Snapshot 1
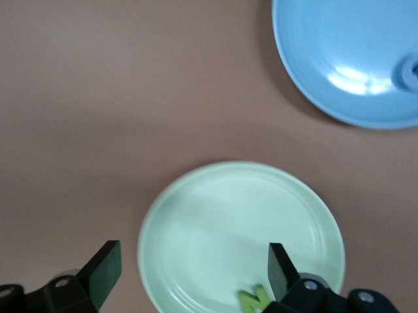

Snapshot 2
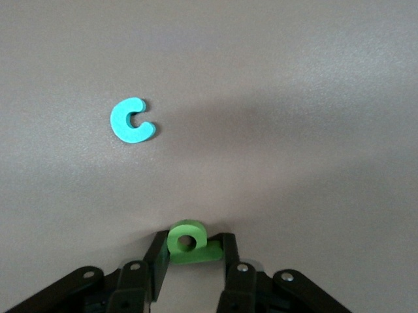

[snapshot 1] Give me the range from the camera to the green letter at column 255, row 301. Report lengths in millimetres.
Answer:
264 mm
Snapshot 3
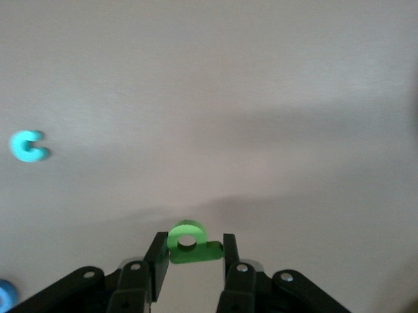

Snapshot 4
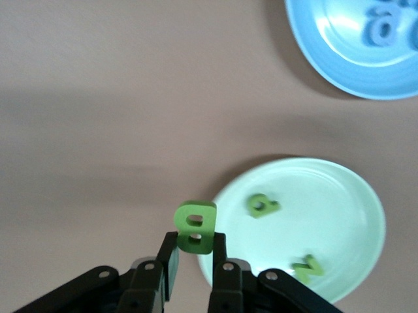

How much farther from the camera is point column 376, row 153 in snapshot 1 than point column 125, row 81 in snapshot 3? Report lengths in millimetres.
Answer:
44 mm
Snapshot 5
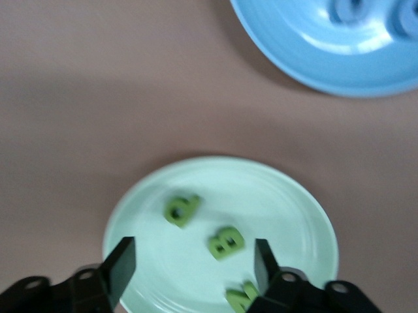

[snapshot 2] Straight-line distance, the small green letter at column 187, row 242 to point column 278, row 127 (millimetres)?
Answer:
89 mm
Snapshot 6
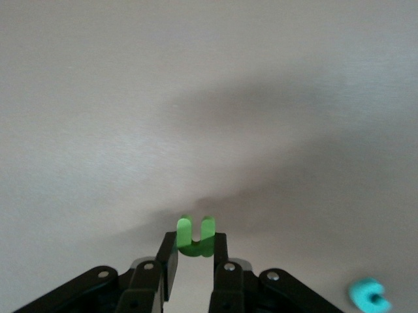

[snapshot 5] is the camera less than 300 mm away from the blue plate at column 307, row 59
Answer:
yes
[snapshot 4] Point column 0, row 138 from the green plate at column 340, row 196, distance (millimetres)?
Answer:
357 mm
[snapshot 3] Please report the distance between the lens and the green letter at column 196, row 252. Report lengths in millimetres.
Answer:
149 mm
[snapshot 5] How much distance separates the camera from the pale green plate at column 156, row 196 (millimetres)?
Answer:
216 mm
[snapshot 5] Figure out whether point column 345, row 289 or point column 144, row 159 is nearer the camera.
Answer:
point column 345, row 289
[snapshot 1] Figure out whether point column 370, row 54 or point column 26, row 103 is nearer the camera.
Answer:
point column 370, row 54
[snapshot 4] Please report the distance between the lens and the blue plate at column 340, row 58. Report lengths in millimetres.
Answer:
230 mm
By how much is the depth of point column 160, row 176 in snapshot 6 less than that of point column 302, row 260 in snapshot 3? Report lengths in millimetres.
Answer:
38 mm
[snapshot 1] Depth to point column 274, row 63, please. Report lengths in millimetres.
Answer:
240 mm
